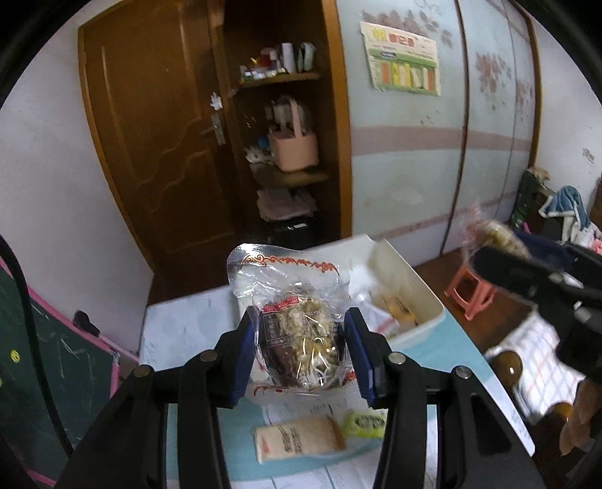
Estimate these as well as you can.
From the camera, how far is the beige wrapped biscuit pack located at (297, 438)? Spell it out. twenty-six centimetres
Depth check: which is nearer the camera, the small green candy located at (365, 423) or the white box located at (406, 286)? the small green candy
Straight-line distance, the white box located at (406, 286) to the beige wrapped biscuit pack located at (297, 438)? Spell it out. thirty-three centimetres
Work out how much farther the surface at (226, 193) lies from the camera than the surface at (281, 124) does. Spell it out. thirty-five centimetres
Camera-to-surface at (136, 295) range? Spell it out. one hundred twenty-one centimetres
